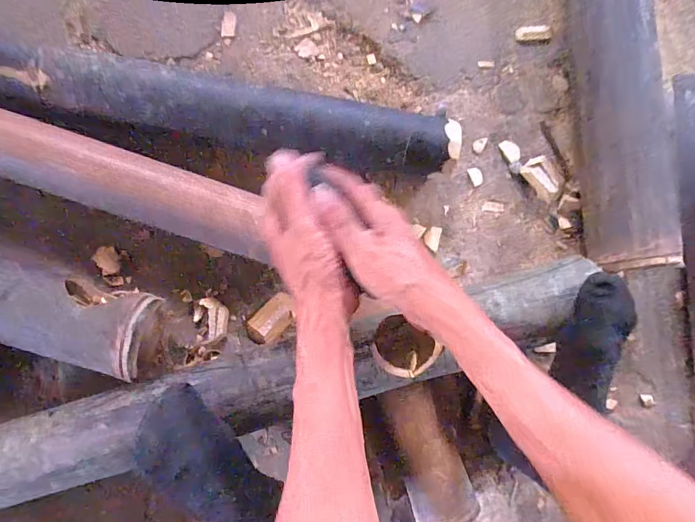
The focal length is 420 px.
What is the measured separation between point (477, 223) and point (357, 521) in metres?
0.37

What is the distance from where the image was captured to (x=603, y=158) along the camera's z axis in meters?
0.49

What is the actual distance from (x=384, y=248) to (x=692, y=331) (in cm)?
44.6

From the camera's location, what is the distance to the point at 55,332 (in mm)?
392

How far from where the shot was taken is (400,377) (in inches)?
16.12

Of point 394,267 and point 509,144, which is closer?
point 394,267

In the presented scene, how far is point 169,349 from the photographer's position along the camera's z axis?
458 mm

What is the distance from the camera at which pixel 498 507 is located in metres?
0.50

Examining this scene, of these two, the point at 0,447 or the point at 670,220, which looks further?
the point at 670,220

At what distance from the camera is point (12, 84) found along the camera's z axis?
40.5 centimetres

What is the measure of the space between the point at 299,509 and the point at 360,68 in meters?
0.49

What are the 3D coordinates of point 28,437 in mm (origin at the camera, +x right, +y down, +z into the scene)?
(-296, 163, 364)

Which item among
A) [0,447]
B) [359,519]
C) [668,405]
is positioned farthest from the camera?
[668,405]

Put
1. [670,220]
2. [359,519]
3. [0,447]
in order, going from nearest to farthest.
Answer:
[359,519] → [0,447] → [670,220]

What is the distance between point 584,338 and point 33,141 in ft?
1.92

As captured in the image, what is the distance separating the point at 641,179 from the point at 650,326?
0.608 ft

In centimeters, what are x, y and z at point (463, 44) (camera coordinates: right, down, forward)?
(14.6, -27.6, 54.6)

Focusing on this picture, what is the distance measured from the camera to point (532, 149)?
543 millimetres

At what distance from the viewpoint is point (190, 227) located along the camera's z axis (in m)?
0.45

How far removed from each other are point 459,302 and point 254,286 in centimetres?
26.5

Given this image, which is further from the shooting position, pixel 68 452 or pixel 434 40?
pixel 434 40

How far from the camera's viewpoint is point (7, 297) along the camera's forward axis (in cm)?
37.9

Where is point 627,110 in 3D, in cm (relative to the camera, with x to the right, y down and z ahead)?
(30.4, -16.5, 48.3)
